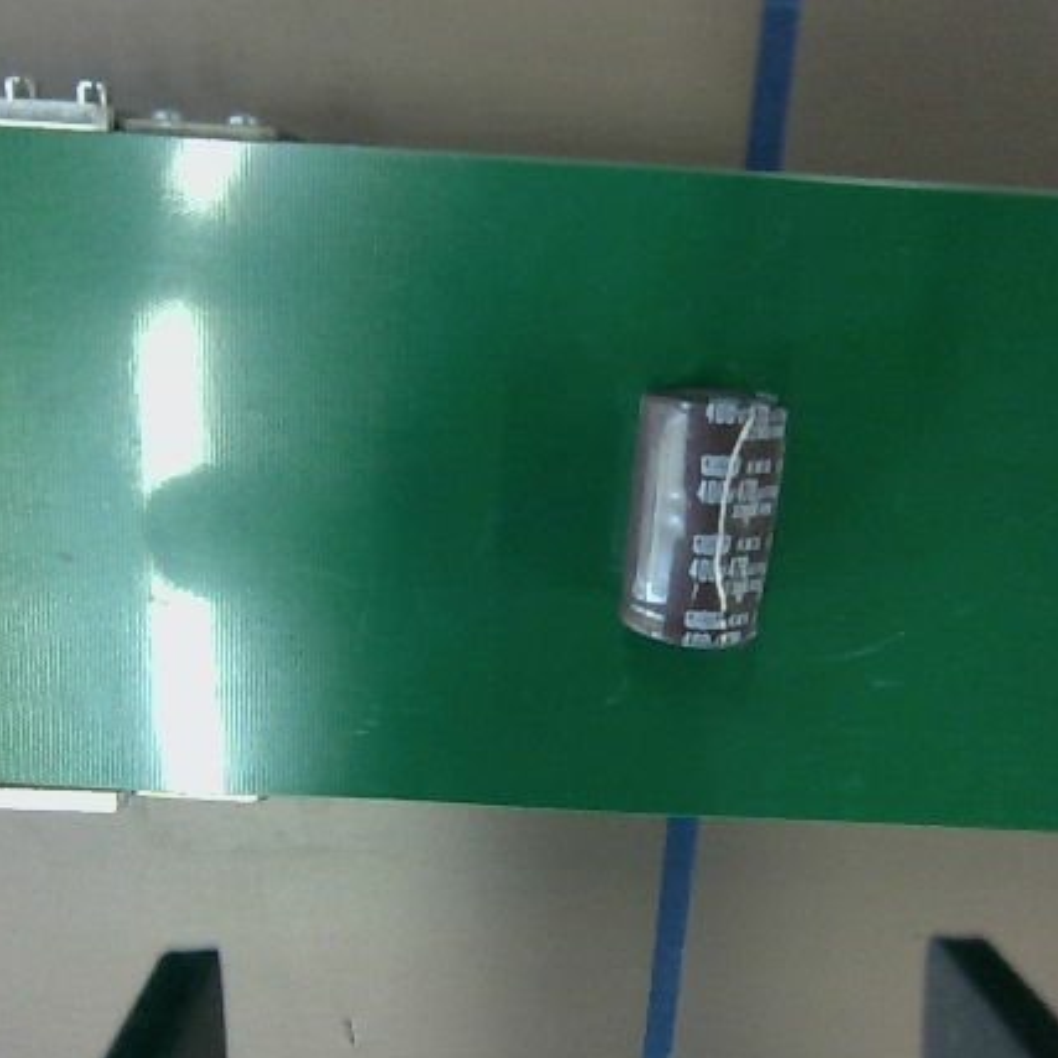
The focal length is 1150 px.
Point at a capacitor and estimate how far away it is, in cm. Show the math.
Pixel: (707, 459)
Opposite edges: (689, 647), (716, 391)
Span in the image = √((716 - 689)² + (647 - 391)²) = 257 px
Real span ≈ 5.6 cm
Depth = focal length · real span / span in the image = 1150 · 5.6 / 257 = 25.1 cm
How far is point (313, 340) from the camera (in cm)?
25.0
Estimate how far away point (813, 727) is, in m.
0.275
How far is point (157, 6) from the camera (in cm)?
29.1
